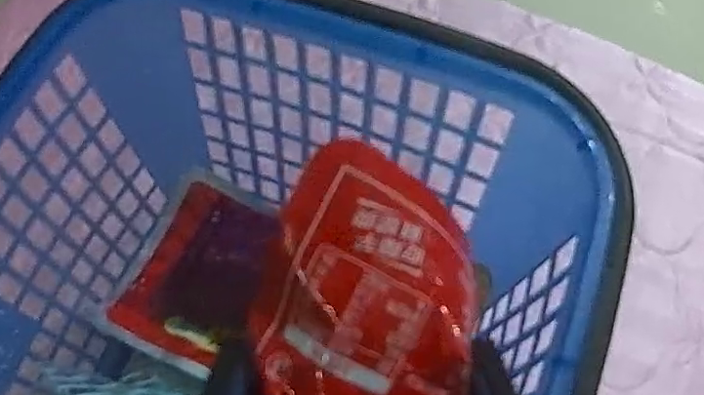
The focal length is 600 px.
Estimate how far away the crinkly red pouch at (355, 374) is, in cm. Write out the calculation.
True span ≈ 3.9 cm
Edges: (257, 366), (467, 384)
Apparent span = √((467 - 257)² + (384 - 366)²) = 211 px
Depth = focal length × true span / apparent span = 600 × 3.9 / 211 = 11.1 cm
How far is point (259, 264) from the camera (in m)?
0.22
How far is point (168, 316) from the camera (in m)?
0.22
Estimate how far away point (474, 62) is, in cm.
15.7
